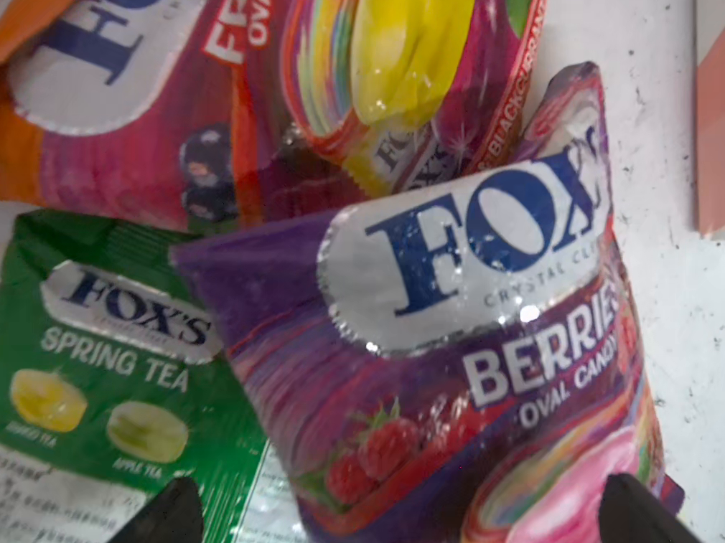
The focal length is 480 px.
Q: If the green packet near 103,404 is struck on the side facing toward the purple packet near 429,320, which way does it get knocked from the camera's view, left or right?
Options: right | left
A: left
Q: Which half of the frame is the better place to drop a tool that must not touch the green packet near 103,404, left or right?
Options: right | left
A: right
